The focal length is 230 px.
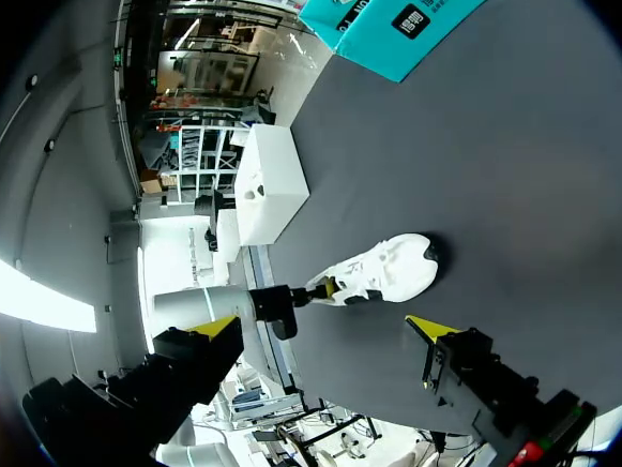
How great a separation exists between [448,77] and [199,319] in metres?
0.57

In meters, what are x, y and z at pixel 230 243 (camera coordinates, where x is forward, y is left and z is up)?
(1.589, 0.594, -0.073)

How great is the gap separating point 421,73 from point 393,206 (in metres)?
0.27

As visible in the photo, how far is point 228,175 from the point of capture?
14.591ft

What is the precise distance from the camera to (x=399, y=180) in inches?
14.81

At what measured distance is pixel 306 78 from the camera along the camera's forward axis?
7.208 feet

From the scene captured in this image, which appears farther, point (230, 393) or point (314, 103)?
point (230, 393)

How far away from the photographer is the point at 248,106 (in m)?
3.08

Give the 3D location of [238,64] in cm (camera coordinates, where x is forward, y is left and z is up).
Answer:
(393.7, 174.7, 390.2)

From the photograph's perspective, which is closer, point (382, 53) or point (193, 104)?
point (382, 53)

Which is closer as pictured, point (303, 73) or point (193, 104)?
point (303, 73)

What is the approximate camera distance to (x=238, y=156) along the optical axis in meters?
4.19

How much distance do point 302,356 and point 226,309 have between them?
599 millimetres

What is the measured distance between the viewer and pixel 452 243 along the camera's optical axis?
0.963 feet

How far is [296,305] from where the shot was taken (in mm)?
437

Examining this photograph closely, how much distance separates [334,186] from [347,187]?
0.05 metres

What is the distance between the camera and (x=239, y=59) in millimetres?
3835

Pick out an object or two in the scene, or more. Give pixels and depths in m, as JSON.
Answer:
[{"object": "sneaker", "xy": [381, 271], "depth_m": 0.328}]
